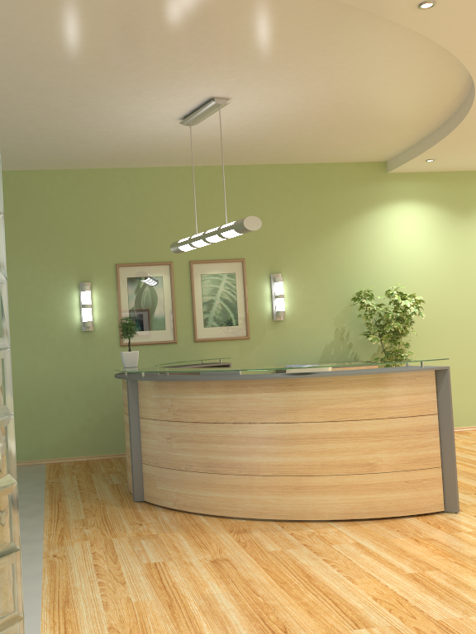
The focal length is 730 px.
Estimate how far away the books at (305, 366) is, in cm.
540.8
